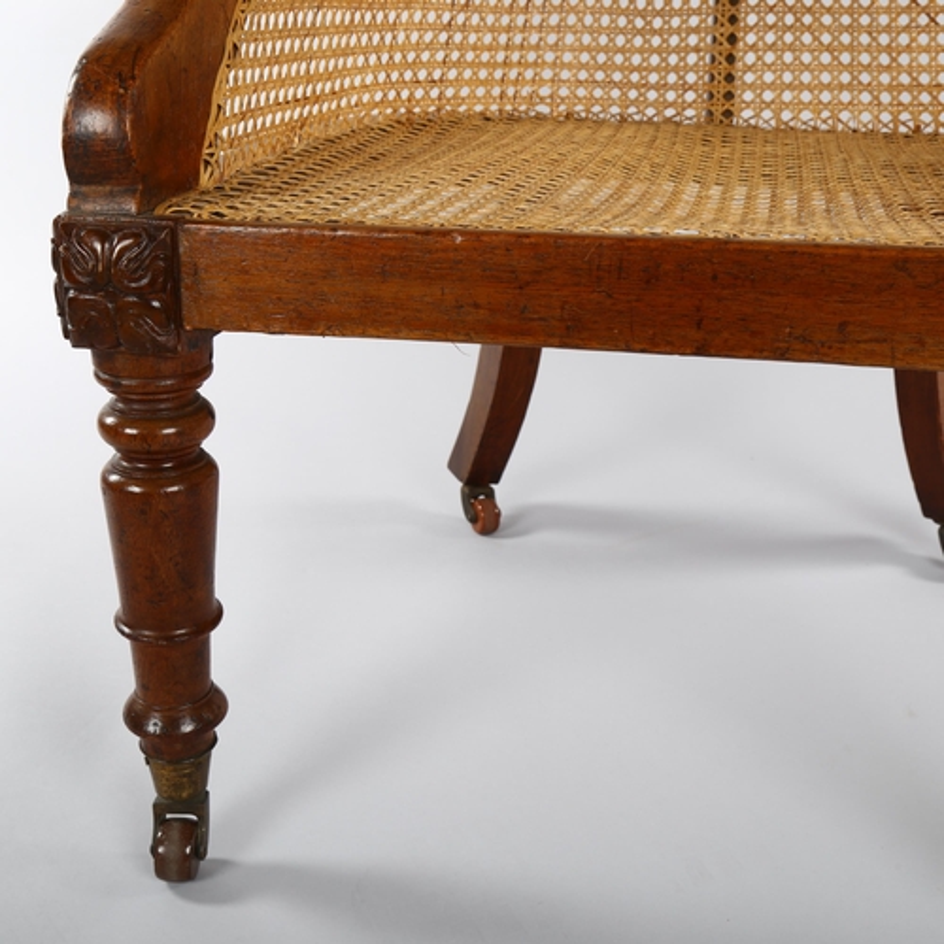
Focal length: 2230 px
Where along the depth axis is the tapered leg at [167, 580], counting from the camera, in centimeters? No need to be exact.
128 cm.
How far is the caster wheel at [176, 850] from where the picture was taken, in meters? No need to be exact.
1.34 m.
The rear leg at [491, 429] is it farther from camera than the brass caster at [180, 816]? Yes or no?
Yes.
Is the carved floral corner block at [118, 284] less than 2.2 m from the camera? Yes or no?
Yes.
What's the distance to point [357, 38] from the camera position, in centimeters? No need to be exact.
153 cm.
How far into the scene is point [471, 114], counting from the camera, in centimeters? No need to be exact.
166 cm.
